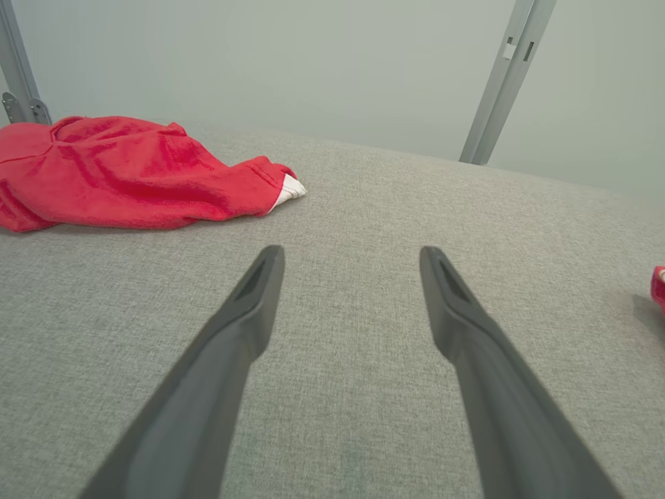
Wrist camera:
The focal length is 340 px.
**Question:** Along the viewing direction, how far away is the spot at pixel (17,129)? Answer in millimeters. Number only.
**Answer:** 269

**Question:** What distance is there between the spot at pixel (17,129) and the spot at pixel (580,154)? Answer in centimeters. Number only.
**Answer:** 94.9

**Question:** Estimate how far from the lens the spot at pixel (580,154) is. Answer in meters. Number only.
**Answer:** 0.728

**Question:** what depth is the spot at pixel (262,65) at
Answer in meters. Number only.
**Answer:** 0.669

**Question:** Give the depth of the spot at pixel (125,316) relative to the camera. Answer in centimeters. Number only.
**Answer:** 19.5

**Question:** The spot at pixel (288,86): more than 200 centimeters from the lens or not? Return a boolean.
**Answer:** False

